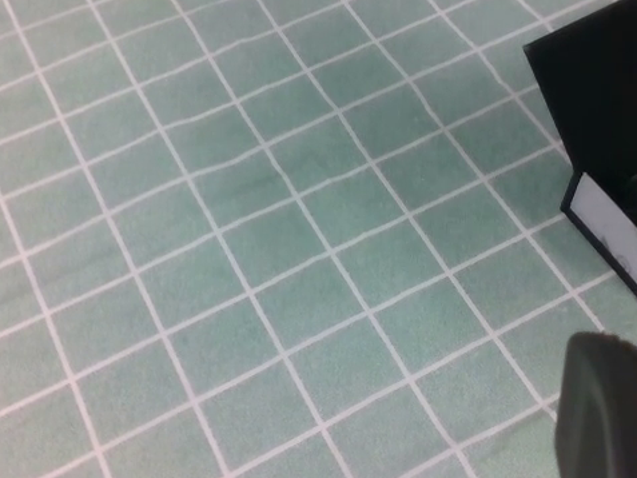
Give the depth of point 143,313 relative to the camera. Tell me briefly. 16.2 inches or so.
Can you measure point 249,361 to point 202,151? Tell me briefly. Estimated: 5.2 inches.
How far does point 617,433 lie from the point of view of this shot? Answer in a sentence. It's about 3.3 inches away.
